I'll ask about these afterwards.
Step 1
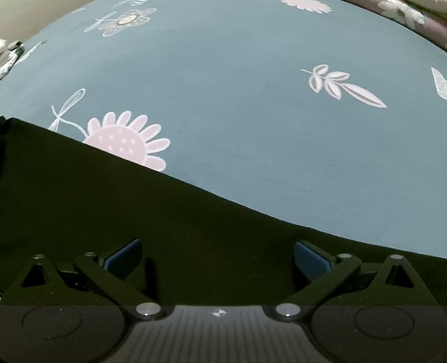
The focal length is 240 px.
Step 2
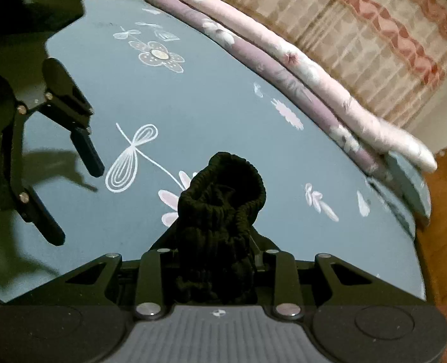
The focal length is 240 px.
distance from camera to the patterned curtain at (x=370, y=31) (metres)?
1.647 m
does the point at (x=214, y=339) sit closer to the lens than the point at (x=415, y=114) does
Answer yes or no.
yes
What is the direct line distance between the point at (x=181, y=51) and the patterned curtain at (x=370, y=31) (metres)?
2.164 m
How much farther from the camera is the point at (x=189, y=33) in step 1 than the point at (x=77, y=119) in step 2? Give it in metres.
0.191 m
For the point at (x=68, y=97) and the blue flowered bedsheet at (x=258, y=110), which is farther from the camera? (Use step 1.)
the point at (x=68, y=97)
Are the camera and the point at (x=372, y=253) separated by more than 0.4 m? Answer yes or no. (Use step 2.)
yes
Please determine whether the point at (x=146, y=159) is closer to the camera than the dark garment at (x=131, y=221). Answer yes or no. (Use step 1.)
no
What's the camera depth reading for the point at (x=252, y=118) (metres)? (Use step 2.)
0.585 m
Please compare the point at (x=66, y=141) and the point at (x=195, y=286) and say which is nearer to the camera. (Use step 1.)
the point at (x=195, y=286)
